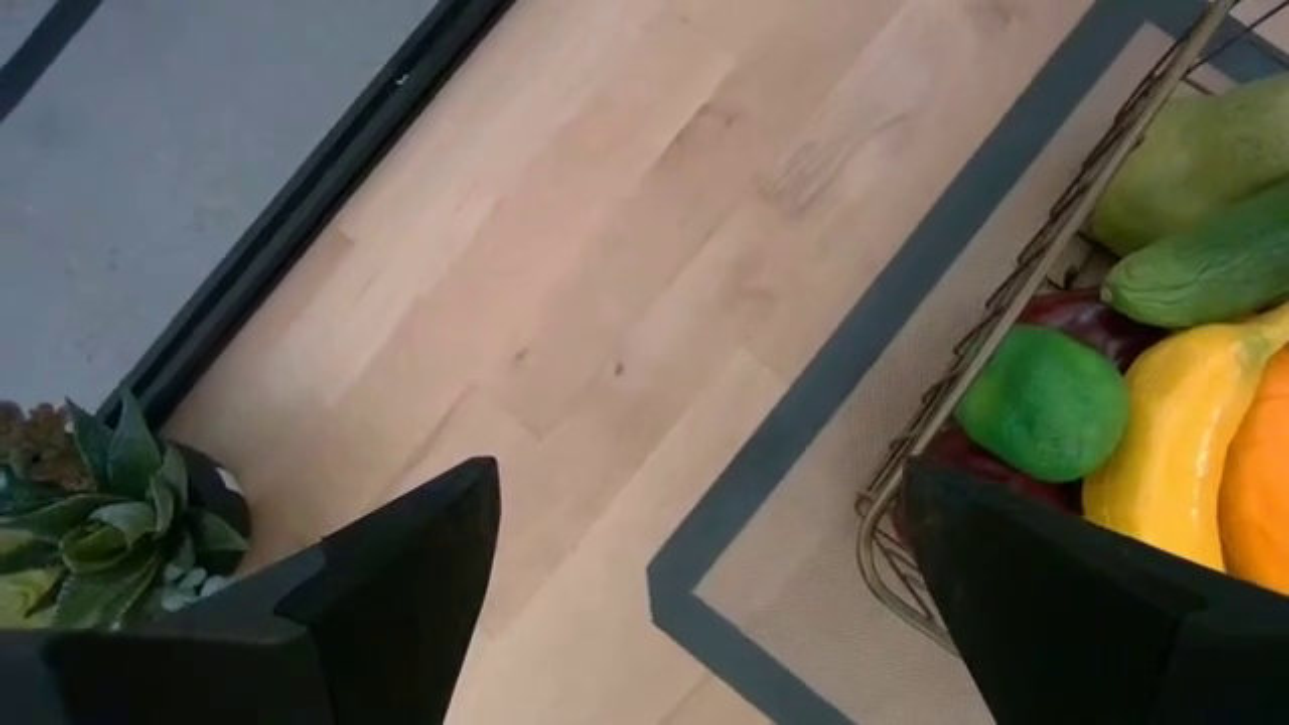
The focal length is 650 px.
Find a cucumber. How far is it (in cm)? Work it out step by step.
Location: (1205, 274)
Endpoints: (1191, 230), (1233, 320)
Apparent span = sqrt((1233 - 1191)^2 + (320 - 230)^2) = 99 px
Physical span: about 3.4 cm
Depth = focal length * physical span / apparent span = 650 * 3.4 / 99 = 22.3 cm
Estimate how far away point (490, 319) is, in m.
0.338
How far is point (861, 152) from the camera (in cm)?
33.2
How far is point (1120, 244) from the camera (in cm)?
29.8
